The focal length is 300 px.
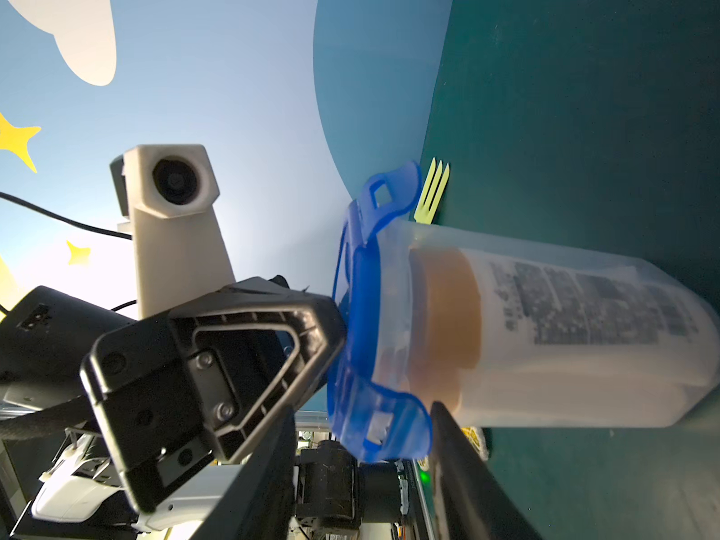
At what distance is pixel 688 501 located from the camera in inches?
5.02

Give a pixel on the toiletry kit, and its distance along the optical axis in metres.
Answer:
[446, 309], 0.100 metres

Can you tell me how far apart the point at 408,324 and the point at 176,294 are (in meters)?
0.11

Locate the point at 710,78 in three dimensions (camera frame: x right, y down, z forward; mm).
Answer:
(146, -74, 123)

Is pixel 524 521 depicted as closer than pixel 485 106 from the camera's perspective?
Yes

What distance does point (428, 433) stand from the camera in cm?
9.7

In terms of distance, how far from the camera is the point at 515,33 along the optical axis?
10.19 inches

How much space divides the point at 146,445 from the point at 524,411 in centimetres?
14.0

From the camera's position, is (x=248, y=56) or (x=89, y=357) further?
(x=248, y=56)

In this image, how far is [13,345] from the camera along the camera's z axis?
0.15 metres

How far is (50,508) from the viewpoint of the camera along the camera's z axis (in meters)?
0.33

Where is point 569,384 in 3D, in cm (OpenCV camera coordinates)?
(7.3, 3.7, 11.0)

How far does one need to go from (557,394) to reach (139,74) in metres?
0.64

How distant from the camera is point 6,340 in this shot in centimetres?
14.7

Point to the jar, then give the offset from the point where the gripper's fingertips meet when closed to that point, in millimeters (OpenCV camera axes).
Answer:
(671, 299), offset (120, -34, 21)

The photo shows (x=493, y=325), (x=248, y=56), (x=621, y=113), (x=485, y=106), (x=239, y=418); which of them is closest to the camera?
(x=493, y=325)

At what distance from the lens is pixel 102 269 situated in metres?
0.59

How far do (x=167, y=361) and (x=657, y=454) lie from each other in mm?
212

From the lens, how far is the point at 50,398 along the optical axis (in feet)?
0.51
